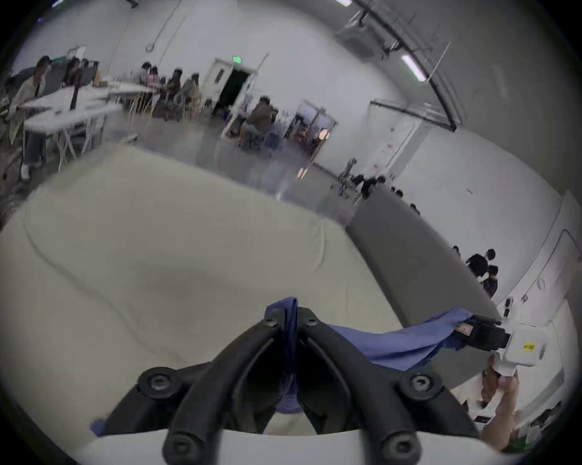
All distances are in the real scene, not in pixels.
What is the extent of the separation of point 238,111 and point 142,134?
2.121 metres

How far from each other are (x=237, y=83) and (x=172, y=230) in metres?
6.700

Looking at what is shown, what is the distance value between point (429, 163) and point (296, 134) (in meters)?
5.362

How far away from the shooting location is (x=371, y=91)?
5.343 metres

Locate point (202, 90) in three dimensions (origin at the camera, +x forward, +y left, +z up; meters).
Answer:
(4.378, 3.013, 4.854)

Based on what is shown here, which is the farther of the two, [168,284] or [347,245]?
[347,245]

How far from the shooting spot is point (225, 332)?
0.429m

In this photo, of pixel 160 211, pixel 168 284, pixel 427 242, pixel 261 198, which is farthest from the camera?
pixel 261 198

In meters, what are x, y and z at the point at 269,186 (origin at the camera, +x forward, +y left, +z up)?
(2.951, 0.358, 0.780)

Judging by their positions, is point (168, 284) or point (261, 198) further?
point (261, 198)

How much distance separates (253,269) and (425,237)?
998mm

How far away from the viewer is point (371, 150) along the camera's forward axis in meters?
7.145

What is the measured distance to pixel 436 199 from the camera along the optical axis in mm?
5009

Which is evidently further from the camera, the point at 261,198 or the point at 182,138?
the point at 182,138

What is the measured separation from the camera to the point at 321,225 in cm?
134.3

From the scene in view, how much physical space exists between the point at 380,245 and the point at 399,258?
0.634ft

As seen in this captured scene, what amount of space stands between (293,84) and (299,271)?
6.767 metres

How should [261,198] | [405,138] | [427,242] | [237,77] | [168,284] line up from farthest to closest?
[405,138] → [237,77] → [261,198] → [427,242] → [168,284]

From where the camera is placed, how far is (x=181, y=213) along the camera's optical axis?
0.664 metres

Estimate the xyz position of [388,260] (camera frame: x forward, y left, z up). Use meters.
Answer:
(1.099, -0.655, -0.192)

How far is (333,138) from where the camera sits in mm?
6559

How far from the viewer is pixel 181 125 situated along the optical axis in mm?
3161

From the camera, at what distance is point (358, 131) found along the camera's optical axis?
256.17 inches
